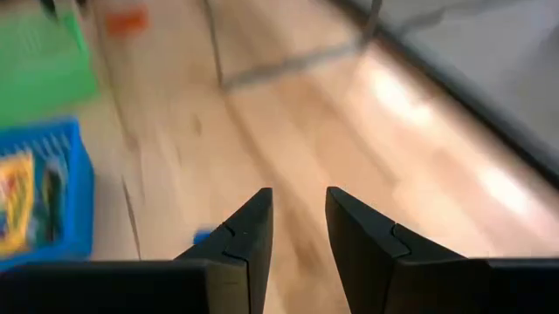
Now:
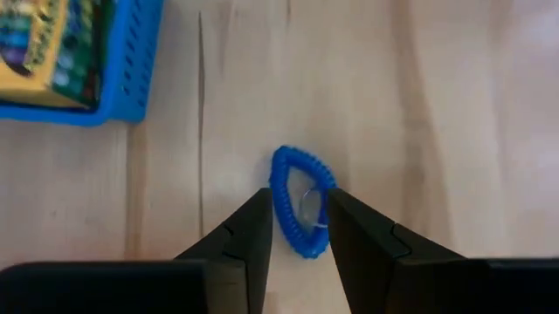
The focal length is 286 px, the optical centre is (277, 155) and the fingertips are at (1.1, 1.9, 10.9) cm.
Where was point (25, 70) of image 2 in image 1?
[4, 234]
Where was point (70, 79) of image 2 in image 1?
[36, 234]
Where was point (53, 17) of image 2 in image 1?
[24, 198]
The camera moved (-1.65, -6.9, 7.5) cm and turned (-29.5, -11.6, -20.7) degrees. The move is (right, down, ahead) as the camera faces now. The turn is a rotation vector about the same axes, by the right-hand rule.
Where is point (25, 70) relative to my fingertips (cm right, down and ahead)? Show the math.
Same point in image 1: (4, 234)
Lens distortion: small
Without the rotation = (4, 234) rotated by (29.5, 11.6, 20.7) degrees = (99, 1)
Disparity in x = 99 − 25 = 74 px
Pixels from centre = 99 − 277 = -178 px
Depth = (focal length × move right − pixels from centre × move ahead) / disparity = (286 × (-1.65) − (-178) × 7.5) / 74 = (-471.9 − (-1335)) / 74 = 863.1 / 74 = 11.7 cm
Right of the camera ≈ -10.5 cm
Down from the camera ≈ -3.5 cm
Offset = (right, down, depth) − fingertips = (-10.5, -3.5, 11.7) − (1.1, 1.9, 10.9) = (-11.6, -5.4, 0.8) cm
Is that point where the fingertips would close? no
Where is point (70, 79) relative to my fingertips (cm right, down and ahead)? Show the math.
Same point in image 1: (36, 234)
Lens distortion: small
Without the rotation = (36, 234) rotated by (29.5, 11.6, 20.7) degrees = (125, 10)
Disparity in y = 10 − 79 = -69 px
Pixels from centre = 10 − 155 = -145 px
Depth = (focal length × move down − pixels from centre × move ahead) / disparity = (286 × (-6.9) − (-145) × 7.5) / (-69) = (-1973.4 − (-1087.5)) / (-69) = -885.9 / (-69) = 12.8 cm
Right of the camera = (x − centre x) × depth / focal length = (70 − 277) × 12.8 / 286 = -9.3 cm
Down from the camera = (y − centre y) × depth / focal length = (79 − 155) × 12.8 / 286 = -3.4 cm
Offset = (right, down, depth) − fingertips = (-9.3, -3.4, 12.8) − (1.1, 1.9, 10.9) = (-10.4, -5.3, 1.9) cm
Is that point where the fingertips would close? no
